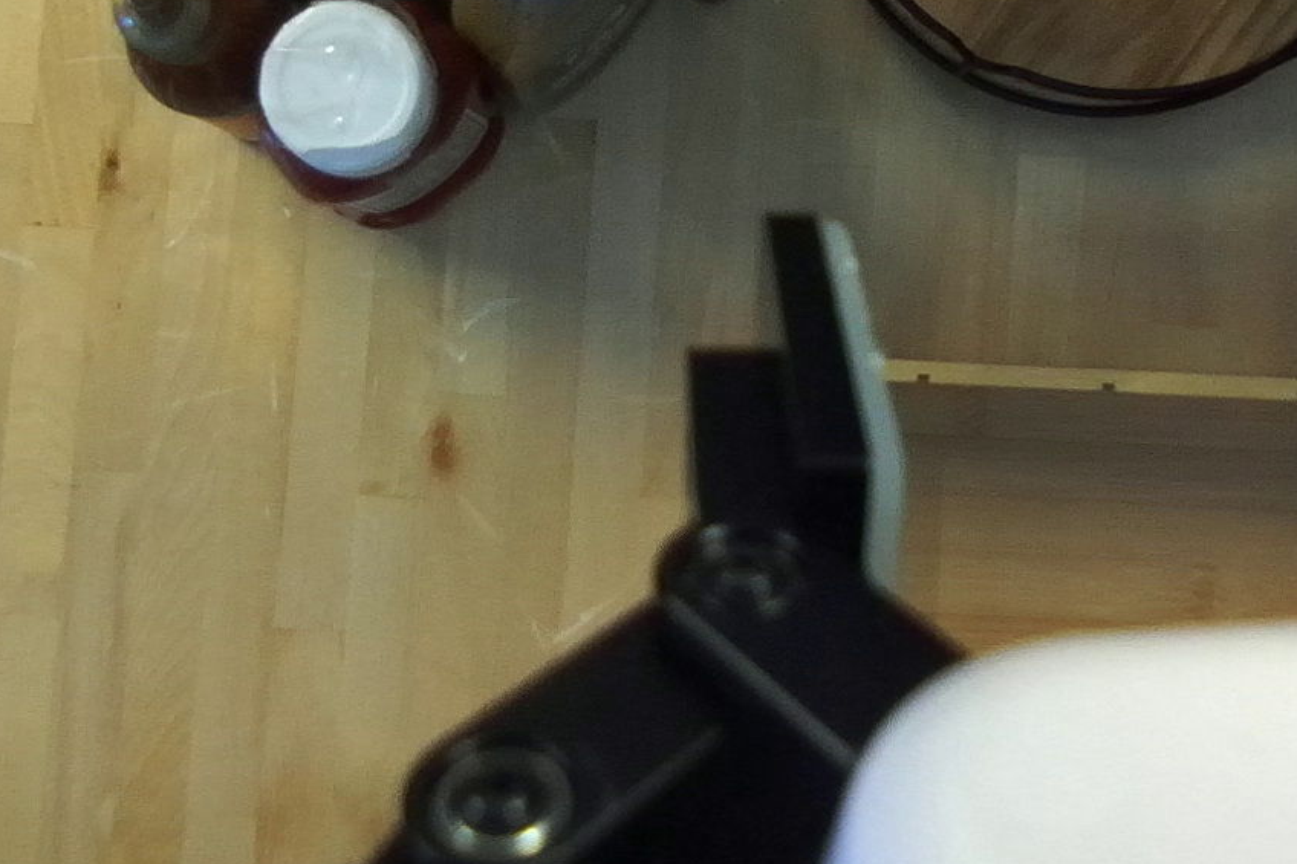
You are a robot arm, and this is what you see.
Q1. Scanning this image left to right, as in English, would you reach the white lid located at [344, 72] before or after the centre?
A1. before

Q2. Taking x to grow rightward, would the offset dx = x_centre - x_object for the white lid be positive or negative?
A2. positive

